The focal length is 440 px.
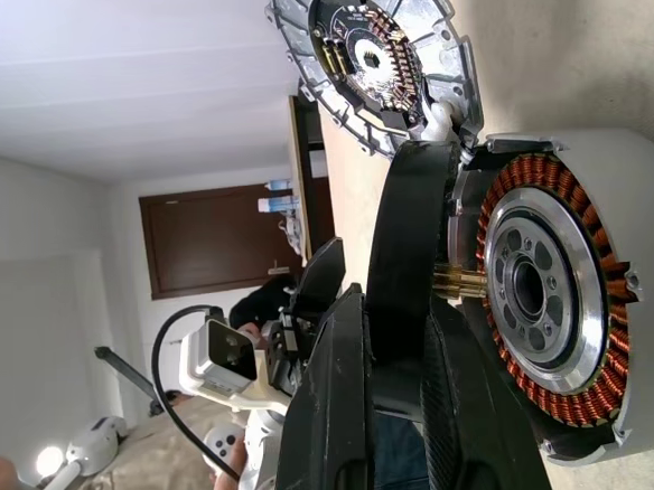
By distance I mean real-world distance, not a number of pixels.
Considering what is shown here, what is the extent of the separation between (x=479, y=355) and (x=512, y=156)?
92 mm

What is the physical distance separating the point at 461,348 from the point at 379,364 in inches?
0.84

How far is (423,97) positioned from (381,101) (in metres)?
0.023

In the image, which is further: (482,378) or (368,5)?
(368,5)

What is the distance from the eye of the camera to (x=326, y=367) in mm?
72

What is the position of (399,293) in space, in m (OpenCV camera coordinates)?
(0.014, 0.010, 0.087)

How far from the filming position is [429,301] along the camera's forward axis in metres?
0.087

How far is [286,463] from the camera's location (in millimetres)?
61

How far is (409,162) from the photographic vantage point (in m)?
0.099

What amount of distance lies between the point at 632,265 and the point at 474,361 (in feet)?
0.181

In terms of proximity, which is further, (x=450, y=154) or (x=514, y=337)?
(x=514, y=337)

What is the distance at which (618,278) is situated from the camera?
103 mm

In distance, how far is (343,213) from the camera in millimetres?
680

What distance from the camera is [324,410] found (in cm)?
6.4

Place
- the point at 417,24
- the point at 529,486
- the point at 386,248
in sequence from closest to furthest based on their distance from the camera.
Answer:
the point at 529,486 < the point at 386,248 < the point at 417,24

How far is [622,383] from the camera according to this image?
0.349ft

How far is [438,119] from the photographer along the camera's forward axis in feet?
0.472

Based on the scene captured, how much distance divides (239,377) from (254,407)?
2.6cm

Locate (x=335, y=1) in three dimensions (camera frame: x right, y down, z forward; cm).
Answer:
(0.3, -8.1, 14.5)

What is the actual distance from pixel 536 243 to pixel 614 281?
2.8 centimetres

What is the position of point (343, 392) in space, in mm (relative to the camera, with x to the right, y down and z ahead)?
(2, 22, 67)

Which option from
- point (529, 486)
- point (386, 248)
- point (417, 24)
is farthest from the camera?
point (417, 24)

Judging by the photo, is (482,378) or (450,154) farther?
(450,154)
